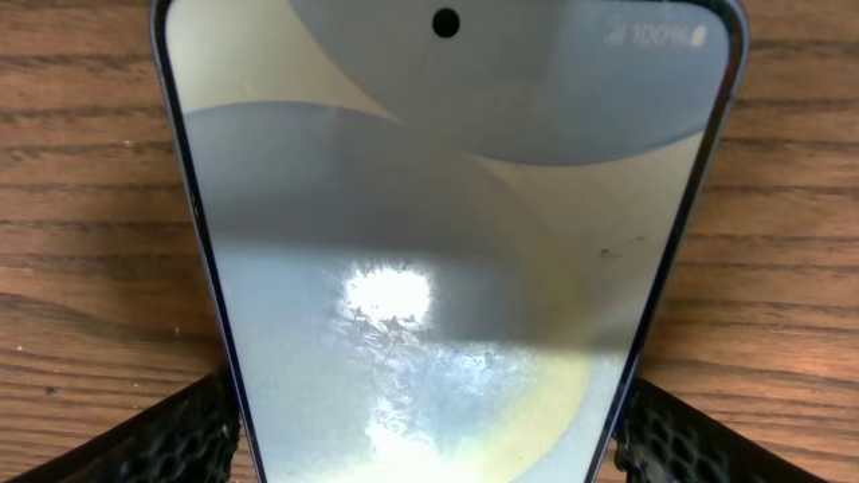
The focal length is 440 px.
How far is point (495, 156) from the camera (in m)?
0.06
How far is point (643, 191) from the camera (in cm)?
6.4
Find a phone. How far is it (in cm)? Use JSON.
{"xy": [446, 152], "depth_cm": 6.2}
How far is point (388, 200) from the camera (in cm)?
6.5
